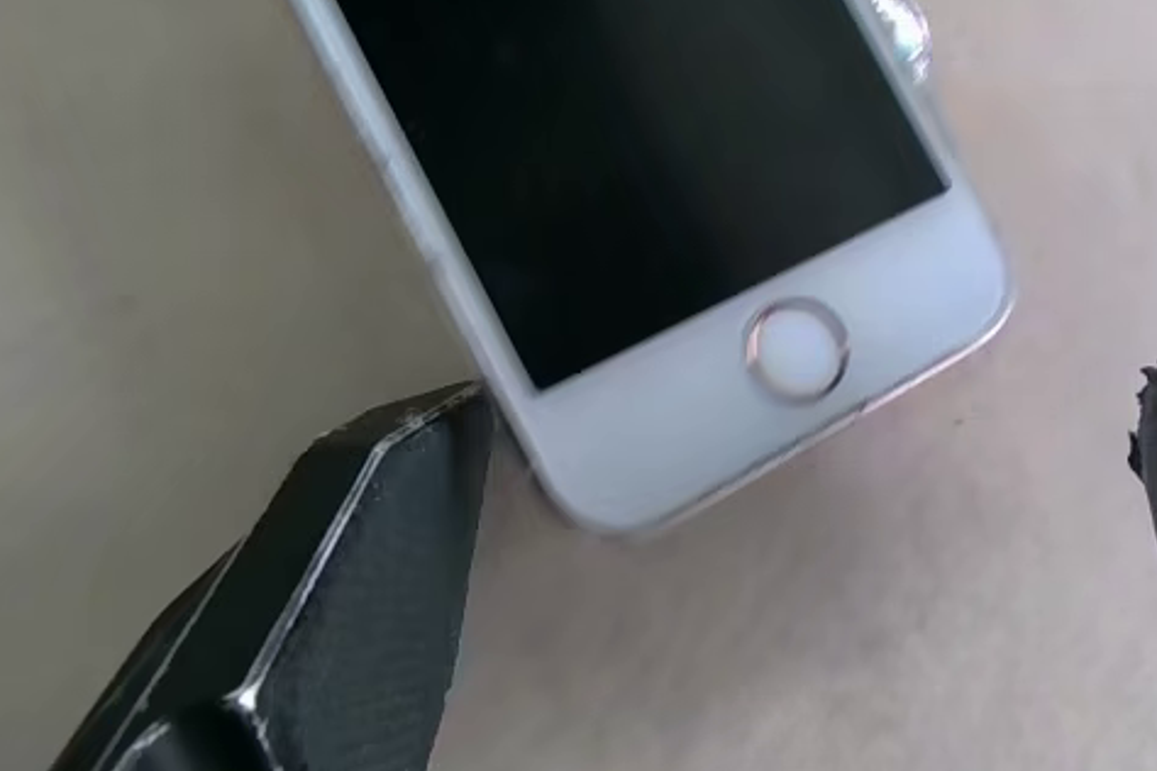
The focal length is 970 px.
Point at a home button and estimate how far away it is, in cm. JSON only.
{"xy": [799, 352], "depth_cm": 9.9}
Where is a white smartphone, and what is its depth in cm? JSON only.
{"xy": [718, 254], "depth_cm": 9.9}
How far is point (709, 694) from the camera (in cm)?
10.5
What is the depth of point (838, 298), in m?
0.10
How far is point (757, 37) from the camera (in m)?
0.11
